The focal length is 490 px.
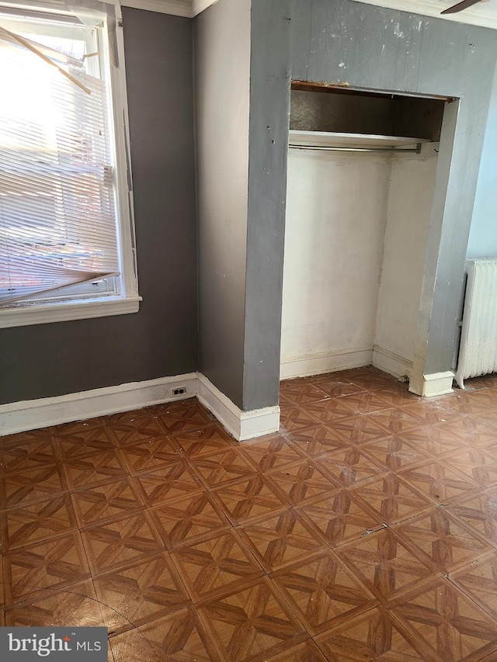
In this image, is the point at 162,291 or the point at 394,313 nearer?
the point at 162,291

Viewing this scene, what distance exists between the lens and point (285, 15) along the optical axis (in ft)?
7.48

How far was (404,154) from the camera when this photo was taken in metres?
3.41

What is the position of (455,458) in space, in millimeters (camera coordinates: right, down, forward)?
(1110, 683, 2631)

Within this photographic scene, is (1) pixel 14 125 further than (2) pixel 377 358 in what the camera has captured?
No

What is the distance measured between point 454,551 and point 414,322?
72.5 inches

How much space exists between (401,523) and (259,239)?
1488mm

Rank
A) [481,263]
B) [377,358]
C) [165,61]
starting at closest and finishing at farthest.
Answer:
[165,61] < [481,263] < [377,358]

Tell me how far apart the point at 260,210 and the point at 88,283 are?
3.63ft

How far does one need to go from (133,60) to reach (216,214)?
910 mm

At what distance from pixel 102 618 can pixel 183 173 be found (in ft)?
7.49

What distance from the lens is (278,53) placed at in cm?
231

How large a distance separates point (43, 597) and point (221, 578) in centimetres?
63

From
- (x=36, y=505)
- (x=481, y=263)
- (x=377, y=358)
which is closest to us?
(x=36, y=505)

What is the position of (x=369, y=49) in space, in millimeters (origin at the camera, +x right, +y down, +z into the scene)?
(624, -1458, 2537)

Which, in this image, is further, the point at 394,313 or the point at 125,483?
the point at 394,313

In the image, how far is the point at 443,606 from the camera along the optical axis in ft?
5.64

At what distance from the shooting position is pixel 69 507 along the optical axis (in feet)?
7.19

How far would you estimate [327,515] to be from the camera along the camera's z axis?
2.16 metres

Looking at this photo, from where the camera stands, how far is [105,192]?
2736mm

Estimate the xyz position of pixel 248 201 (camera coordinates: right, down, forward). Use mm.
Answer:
(-2, -642, 2428)

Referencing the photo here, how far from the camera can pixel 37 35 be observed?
7.97 feet

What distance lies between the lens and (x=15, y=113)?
8.02 feet
